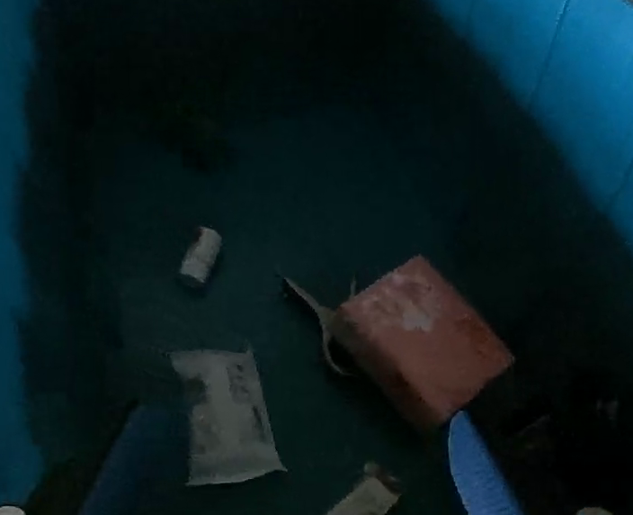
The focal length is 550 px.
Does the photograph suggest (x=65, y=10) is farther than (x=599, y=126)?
Yes

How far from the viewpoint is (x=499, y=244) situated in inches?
17.31

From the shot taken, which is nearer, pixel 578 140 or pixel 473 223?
pixel 578 140

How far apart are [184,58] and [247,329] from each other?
28.4 centimetres

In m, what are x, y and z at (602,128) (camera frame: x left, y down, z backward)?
(-0.181, -0.081, -0.309)

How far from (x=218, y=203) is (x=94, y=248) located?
0.409 feet

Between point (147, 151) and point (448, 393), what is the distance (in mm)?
381

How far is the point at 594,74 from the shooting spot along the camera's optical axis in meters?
0.303

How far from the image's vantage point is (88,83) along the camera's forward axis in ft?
1.686

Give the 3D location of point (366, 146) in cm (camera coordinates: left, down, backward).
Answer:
(-5.2, -11.6, -56.9)

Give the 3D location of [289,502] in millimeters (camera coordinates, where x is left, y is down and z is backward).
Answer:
(18, 177, -373)

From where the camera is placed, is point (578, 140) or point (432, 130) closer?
point (578, 140)

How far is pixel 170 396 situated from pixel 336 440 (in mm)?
133

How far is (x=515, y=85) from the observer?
0.382 meters

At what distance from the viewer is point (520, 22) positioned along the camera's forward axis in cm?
35.7

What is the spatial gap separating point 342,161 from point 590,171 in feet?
0.908

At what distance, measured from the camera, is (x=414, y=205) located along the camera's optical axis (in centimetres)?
52.8

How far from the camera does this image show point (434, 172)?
0.513 metres

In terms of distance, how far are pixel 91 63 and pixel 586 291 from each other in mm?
488

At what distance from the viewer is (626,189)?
0.301 meters

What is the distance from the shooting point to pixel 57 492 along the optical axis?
0.082 meters
